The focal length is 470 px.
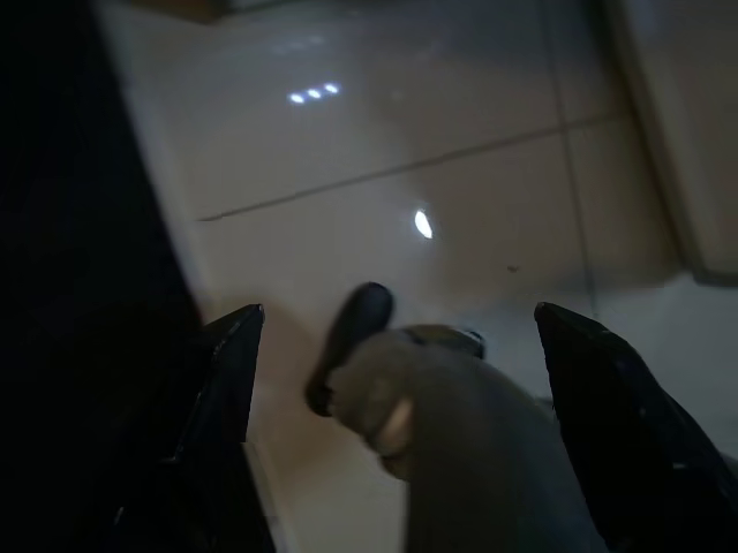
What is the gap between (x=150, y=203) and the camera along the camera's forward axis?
591 mm

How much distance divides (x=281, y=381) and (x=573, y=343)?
592 millimetres

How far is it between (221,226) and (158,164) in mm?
108

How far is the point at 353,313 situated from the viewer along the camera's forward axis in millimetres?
649

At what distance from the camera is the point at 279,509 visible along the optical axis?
0.661 m

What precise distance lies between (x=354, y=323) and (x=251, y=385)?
1.787ft

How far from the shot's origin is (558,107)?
682 millimetres

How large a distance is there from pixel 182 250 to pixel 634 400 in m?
0.609

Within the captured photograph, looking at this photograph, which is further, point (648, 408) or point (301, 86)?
point (301, 86)

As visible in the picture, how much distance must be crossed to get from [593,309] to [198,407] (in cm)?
76.9

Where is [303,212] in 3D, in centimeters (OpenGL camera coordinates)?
(-9.2, 8.1, -63.7)

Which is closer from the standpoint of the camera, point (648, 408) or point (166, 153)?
point (648, 408)

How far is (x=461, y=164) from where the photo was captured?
666mm

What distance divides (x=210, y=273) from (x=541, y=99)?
52.8cm

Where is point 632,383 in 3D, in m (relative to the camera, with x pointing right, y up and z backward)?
(0.043, -0.018, -0.076)

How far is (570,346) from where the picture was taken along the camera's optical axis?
0.310 ft

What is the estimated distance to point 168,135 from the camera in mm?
589

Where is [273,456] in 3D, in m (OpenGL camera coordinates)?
(-0.136, -0.259, -0.649)

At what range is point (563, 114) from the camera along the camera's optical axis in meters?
0.685

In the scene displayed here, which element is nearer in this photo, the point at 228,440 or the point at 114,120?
the point at 228,440

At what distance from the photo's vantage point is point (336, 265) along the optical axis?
0.650 metres
